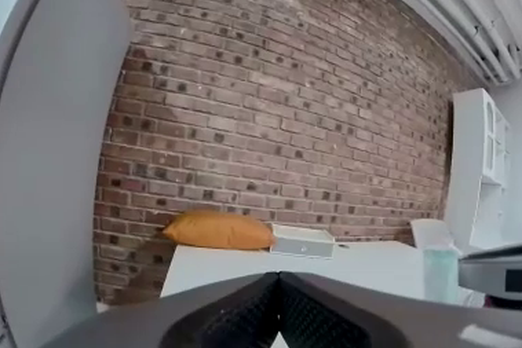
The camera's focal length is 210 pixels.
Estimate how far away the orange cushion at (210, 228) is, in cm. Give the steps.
Actual span ~ 35.5 cm
Opposite edges: (167, 225), (272, 234)
Span in the image = sqrt((272 - 167)**2 + (234 - 225)**2) = 105 px
Distance = focal length * actual span / span in the image = 210 * 35.5 / 105 = 71.0 cm
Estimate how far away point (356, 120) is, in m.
1.087
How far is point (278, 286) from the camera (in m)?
0.102
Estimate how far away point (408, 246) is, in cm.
110.3
